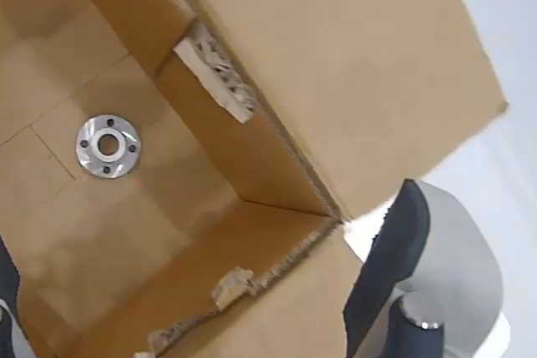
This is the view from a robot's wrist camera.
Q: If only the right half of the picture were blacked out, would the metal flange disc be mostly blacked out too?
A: No.
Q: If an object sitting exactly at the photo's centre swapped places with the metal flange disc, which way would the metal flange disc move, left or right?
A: Right.
